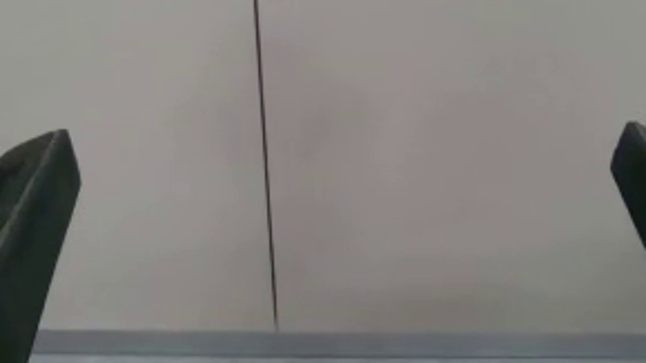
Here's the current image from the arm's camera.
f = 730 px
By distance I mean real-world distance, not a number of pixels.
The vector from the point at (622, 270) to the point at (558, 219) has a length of 102 mm.
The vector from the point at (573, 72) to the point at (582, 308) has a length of 290 mm.
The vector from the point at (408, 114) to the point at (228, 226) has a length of 207 mm.
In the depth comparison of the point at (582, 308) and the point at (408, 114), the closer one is the point at (408, 114).
